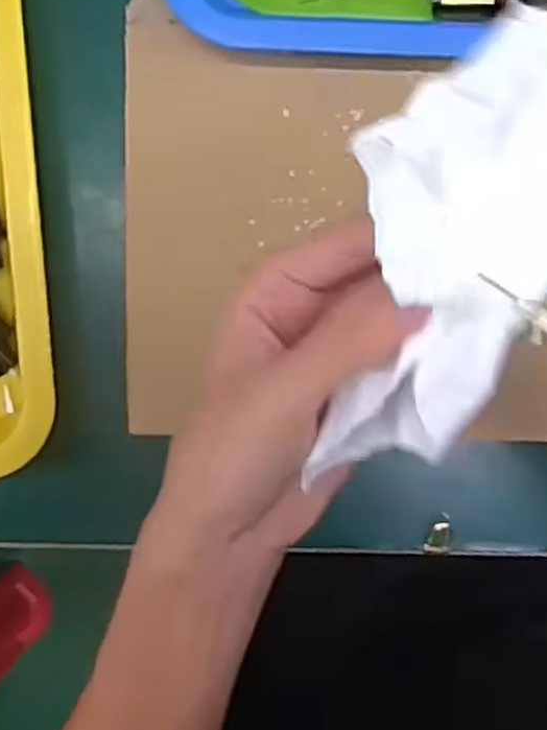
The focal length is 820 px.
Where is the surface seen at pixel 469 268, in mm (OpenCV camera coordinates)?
(53, -26, 220)

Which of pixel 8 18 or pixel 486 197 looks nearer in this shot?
pixel 486 197

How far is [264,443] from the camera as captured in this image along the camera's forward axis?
0.821ft

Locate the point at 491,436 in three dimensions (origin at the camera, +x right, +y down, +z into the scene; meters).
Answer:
(0.111, 0.036, 0.412)

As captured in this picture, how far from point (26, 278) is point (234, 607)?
0.18m

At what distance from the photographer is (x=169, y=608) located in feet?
0.97

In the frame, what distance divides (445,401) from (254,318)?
2.89 inches

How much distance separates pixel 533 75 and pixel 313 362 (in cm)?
10.1

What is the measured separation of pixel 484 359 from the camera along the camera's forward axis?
226 mm

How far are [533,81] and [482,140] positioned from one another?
23 mm

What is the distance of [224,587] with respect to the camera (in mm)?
293

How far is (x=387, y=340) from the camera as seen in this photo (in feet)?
0.78

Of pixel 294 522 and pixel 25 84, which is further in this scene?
pixel 25 84

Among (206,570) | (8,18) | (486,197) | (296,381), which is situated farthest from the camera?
(8,18)

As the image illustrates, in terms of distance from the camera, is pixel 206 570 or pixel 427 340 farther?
pixel 206 570

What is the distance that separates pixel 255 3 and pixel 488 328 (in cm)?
23.1

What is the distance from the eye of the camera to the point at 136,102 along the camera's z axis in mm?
395

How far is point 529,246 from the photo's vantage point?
0.22m

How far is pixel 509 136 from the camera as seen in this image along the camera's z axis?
8.67 inches

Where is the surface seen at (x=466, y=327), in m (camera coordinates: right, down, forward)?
(0.054, -0.011, 0.227)

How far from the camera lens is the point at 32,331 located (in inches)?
14.95

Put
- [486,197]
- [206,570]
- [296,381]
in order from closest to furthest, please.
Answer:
[486,197]
[296,381]
[206,570]
